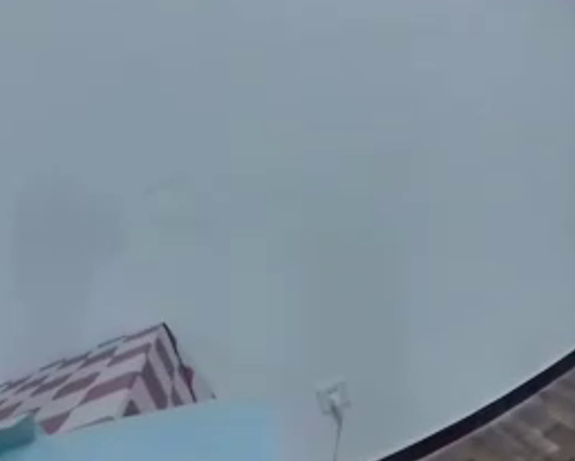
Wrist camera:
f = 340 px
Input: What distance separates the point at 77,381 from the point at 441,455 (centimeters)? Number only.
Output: 110.5
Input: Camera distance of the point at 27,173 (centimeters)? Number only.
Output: 67.5
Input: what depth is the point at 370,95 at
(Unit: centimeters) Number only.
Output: 87.5
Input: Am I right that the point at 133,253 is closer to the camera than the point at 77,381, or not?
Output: Nope.
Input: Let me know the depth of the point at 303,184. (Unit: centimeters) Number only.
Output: 82.7
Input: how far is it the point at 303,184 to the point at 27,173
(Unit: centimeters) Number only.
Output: 64.0
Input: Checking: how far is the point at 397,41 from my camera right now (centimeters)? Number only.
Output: 90.1
